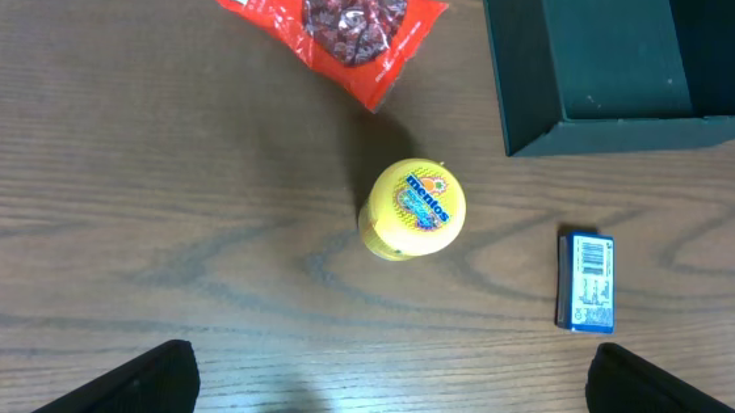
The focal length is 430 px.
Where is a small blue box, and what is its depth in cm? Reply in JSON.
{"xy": [586, 248], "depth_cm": 33.3}
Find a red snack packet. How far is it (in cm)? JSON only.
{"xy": [355, 28], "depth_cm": 32.0}
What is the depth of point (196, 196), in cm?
30.9
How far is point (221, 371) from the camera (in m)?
0.293
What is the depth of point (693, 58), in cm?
39.4
